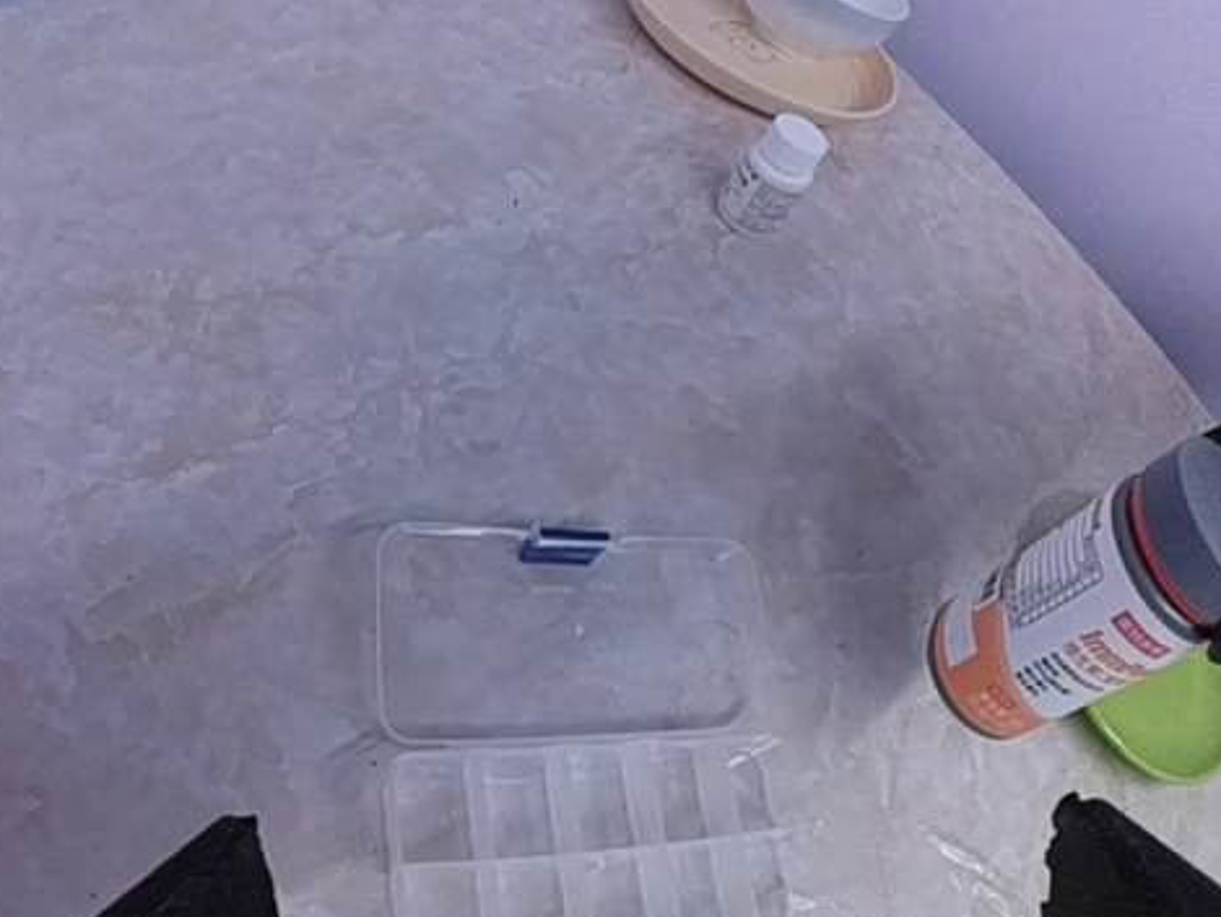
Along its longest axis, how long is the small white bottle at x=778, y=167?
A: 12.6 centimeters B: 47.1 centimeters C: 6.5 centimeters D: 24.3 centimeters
C

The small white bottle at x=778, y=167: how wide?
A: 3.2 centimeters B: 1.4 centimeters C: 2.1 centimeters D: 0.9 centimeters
A

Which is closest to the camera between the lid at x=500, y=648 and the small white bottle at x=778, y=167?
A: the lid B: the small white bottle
A

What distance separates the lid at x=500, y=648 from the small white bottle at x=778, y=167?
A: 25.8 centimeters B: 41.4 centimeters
A

